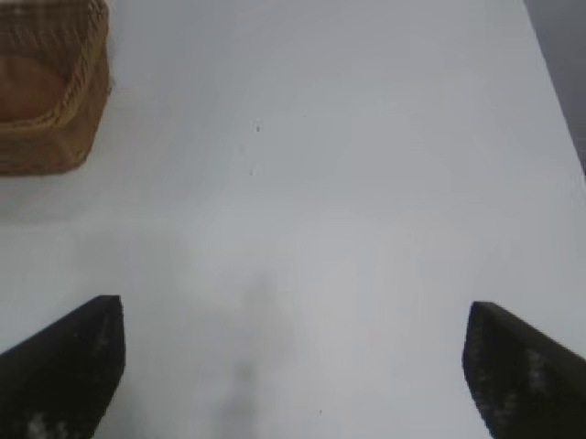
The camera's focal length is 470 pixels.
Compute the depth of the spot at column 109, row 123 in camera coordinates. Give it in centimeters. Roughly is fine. 50 centimeters
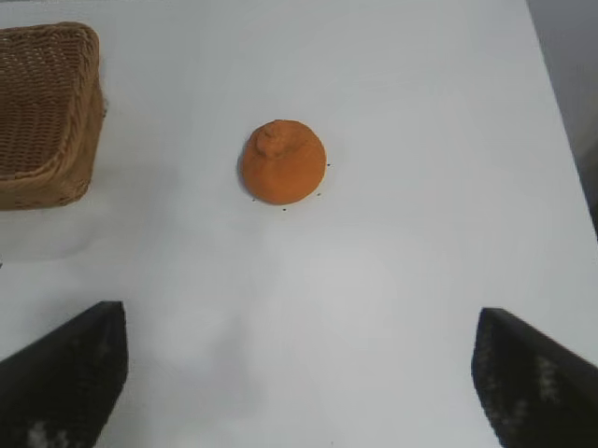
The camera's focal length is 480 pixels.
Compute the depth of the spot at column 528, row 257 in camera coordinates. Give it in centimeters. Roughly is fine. 42 centimeters
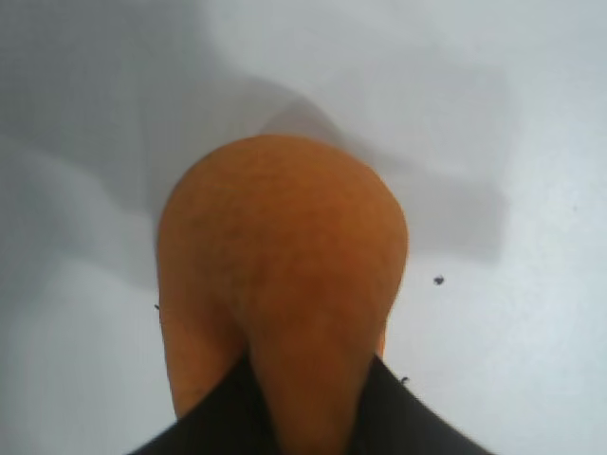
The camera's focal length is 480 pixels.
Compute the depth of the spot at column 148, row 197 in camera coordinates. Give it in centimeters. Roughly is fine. 15 centimeters
